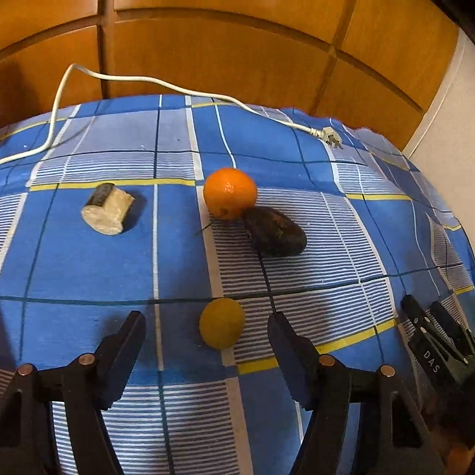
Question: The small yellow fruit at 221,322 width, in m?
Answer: 0.025

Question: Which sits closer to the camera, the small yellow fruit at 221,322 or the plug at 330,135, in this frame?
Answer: small yellow fruit

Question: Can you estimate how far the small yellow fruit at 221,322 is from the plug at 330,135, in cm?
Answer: 31.9

